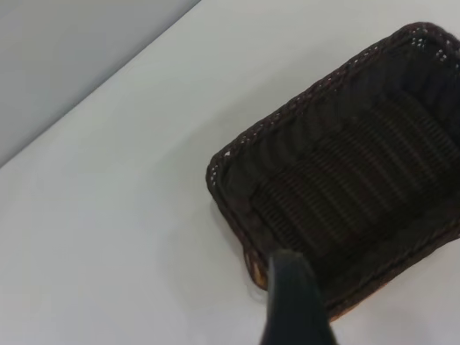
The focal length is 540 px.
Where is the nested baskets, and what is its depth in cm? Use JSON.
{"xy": [358, 194], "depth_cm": 60.5}
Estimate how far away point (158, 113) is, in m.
0.746
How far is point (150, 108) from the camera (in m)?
0.751
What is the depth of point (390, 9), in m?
0.745
